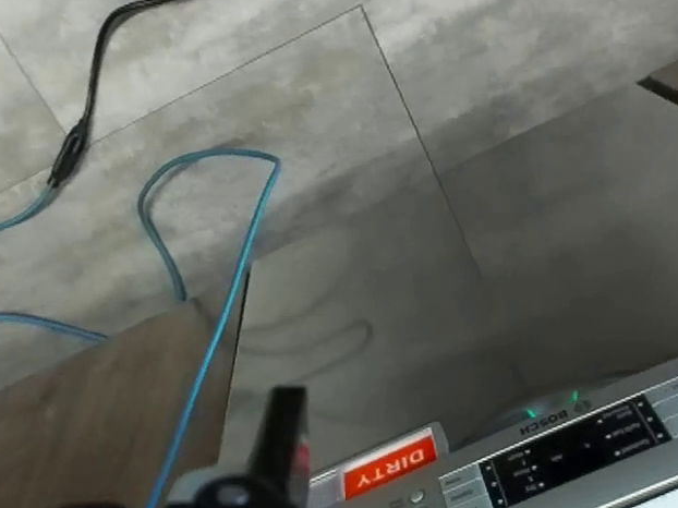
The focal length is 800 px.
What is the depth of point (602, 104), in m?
1.049
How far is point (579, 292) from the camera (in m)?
0.696
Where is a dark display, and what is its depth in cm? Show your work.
Position in the image: (601, 440)
Endpoints: (486, 486), (656, 416)
Span in pixels = sqrt((656 - 486)^2 + (486 - 416)^2) = 184 px
Real span ≈ 11.8 cm
Distance from the camera = focal length * real span / span in pixels = 800 * 11.8 / 184 = 51.3 cm
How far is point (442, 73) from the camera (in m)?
1.110
